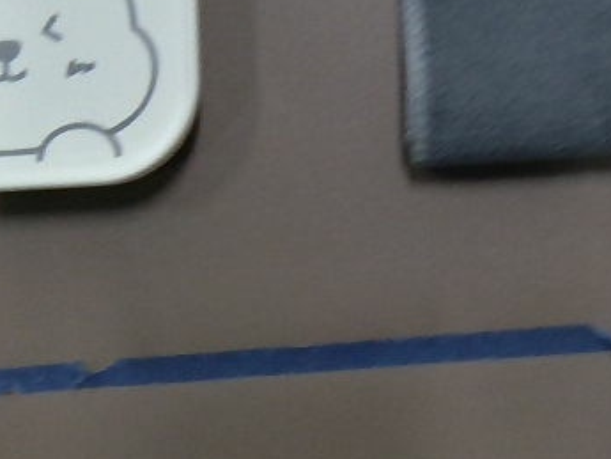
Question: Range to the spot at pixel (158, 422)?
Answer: 29.1 cm.

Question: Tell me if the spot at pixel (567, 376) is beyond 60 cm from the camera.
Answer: No.

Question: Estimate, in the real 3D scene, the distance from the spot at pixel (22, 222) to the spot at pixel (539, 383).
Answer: 19.4 cm.

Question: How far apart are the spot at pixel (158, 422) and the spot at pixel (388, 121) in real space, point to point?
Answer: 13.5 cm.

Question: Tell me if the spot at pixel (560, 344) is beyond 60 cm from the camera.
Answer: No.

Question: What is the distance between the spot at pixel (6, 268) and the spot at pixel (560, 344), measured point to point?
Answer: 20.0 cm.

